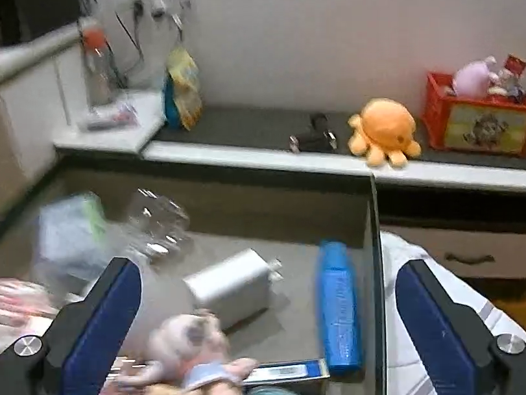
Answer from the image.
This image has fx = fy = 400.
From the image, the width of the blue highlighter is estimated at 0.026 m.
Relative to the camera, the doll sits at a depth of 0.168 m.
